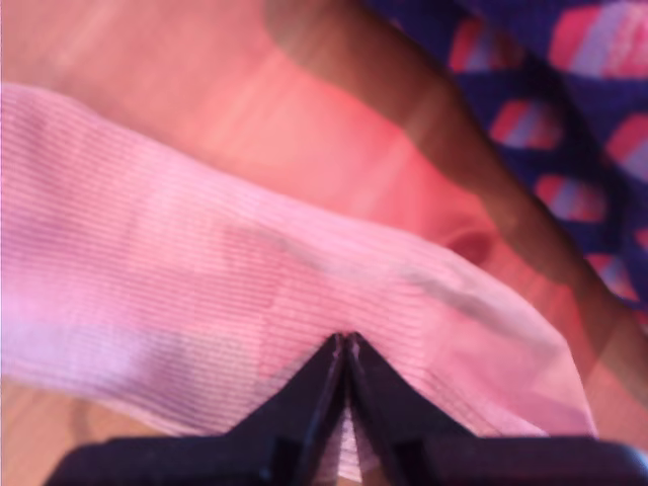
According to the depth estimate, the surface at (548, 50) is 9.7 cm from the camera.
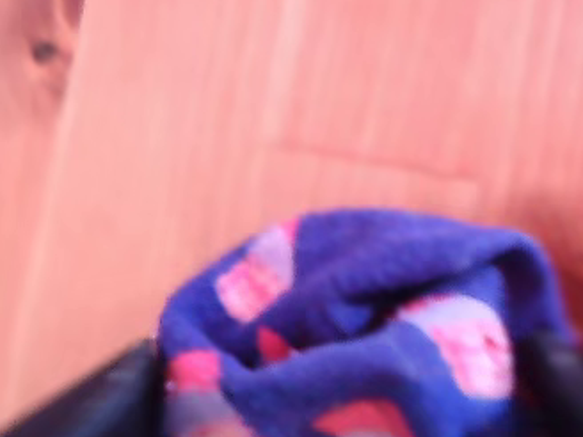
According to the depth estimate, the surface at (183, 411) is 12.9 cm from the camera.
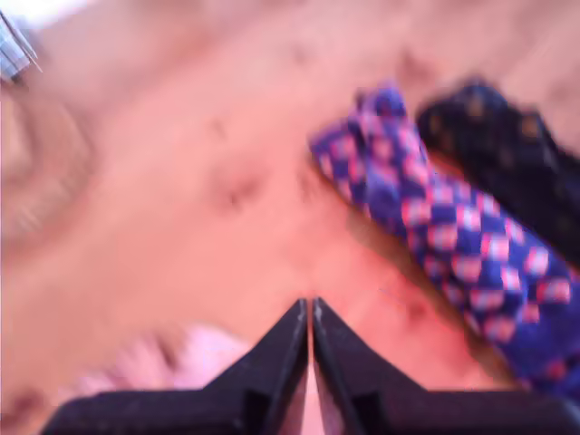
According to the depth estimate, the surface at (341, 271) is 34.7 cm from the camera.
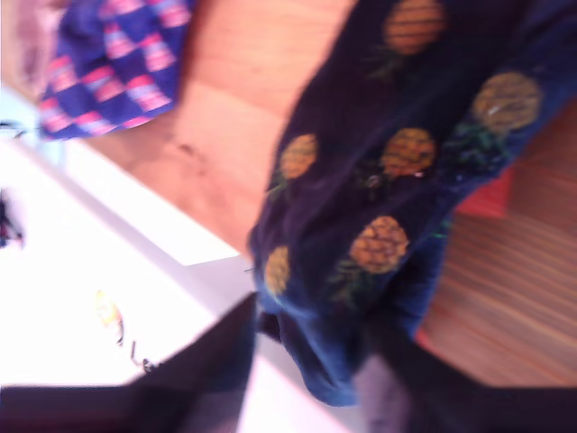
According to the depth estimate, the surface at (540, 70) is 10.7 cm from the camera.
